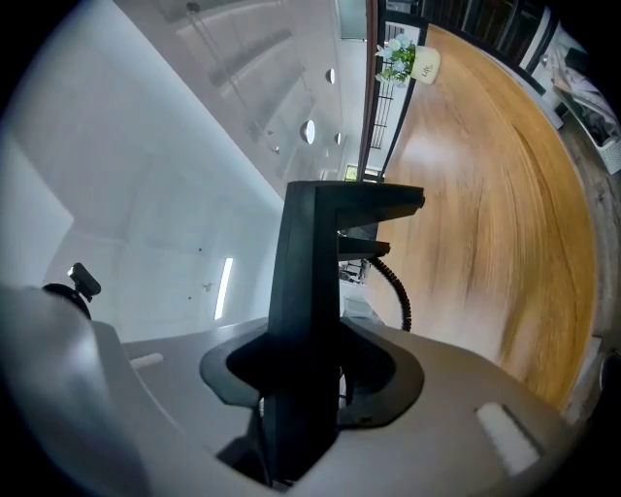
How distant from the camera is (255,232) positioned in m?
3.472

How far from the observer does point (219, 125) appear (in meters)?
0.939

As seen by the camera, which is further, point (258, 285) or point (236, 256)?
point (258, 285)

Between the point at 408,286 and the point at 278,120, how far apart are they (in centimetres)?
440.9

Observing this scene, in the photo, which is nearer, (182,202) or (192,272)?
(182,202)

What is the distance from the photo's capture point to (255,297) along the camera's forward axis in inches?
144.28

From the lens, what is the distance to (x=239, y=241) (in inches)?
125.52

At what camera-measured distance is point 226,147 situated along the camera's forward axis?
126.0cm

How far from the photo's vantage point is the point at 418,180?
1.351ft

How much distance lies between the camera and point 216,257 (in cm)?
285.9

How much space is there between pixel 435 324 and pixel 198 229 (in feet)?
11.317

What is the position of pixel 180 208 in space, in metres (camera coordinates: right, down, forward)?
(-2.357, -0.710, 2.042)

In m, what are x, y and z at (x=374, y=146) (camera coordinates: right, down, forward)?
(2.684, -4.486, 5.408)

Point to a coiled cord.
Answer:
(398,286)

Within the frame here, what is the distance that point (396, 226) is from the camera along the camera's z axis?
1.953 ft

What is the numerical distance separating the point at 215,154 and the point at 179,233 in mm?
1667

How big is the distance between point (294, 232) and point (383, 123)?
22.580 ft

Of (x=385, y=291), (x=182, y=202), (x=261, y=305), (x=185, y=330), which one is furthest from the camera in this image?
(x=261, y=305)
